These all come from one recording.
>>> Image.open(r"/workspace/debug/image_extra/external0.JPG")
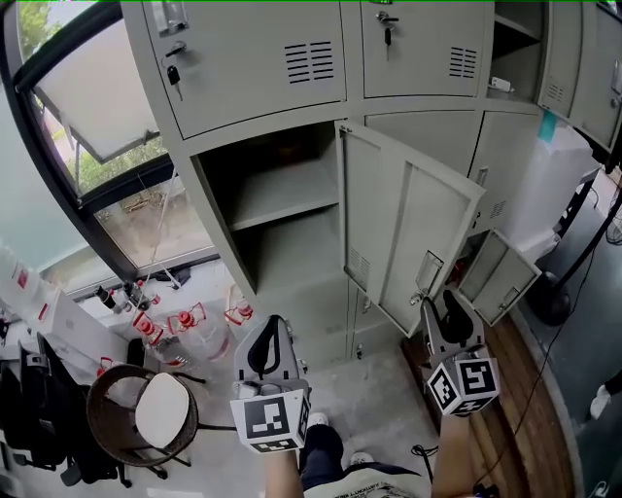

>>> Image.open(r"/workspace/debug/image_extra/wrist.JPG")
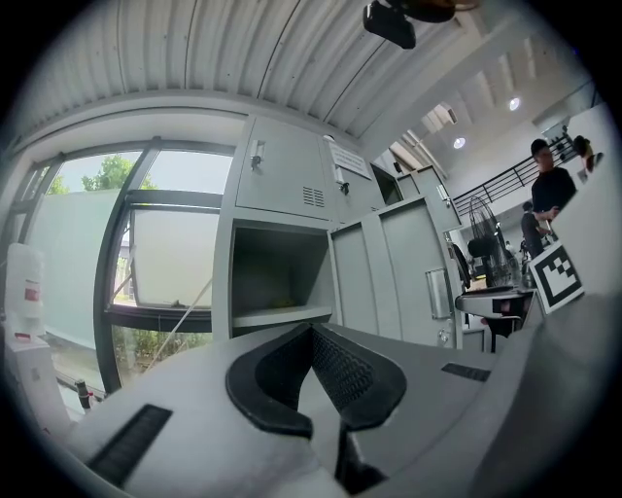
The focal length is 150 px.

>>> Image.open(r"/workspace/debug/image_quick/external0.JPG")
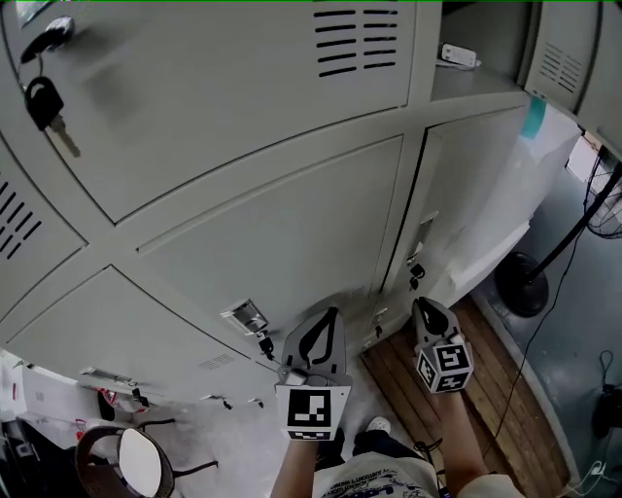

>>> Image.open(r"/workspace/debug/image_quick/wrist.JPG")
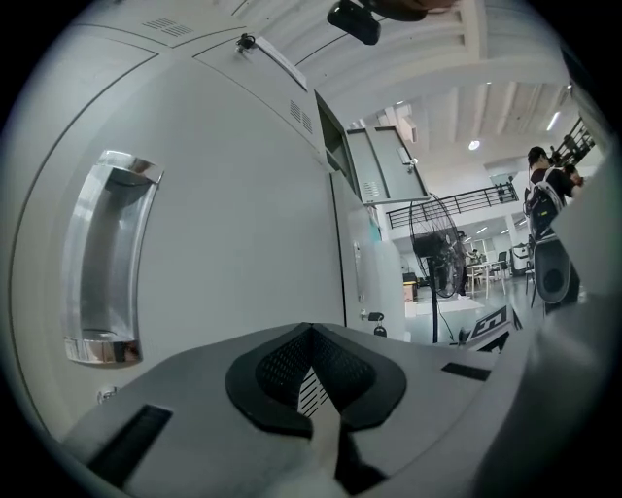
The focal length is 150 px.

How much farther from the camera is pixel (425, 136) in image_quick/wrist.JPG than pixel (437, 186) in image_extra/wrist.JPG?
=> 2337 mm
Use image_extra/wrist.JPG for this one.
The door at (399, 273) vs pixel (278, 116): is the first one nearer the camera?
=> Yes
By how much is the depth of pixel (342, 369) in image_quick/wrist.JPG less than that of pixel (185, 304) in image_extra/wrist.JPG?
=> 809 mm
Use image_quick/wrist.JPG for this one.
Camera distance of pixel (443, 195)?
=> 3234 mm
